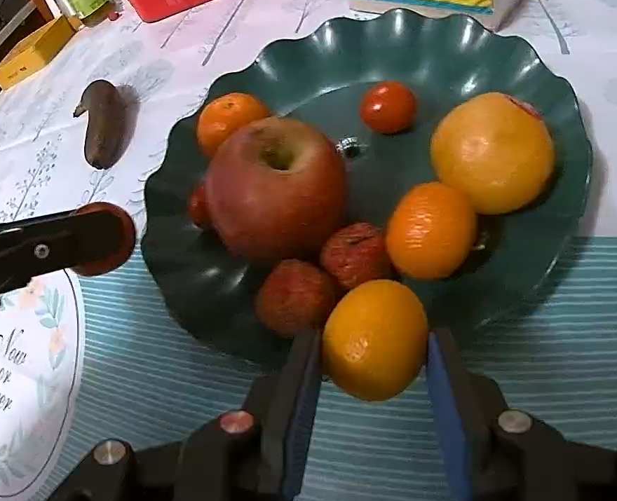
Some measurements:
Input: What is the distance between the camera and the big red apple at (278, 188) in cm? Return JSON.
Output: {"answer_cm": 17}
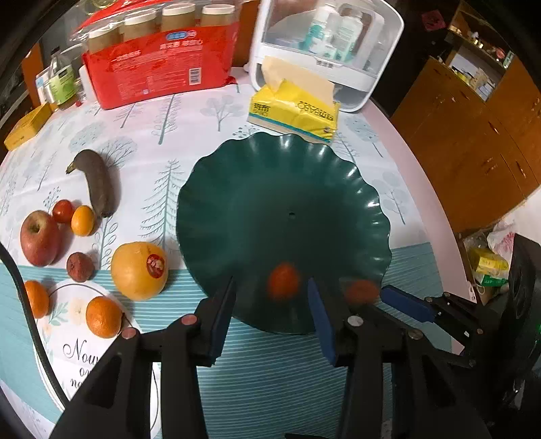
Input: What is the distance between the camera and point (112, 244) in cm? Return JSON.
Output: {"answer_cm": 18}
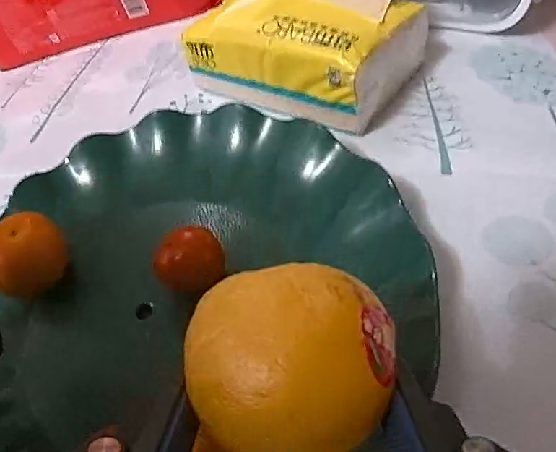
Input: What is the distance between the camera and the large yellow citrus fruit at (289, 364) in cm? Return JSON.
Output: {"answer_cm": 8}
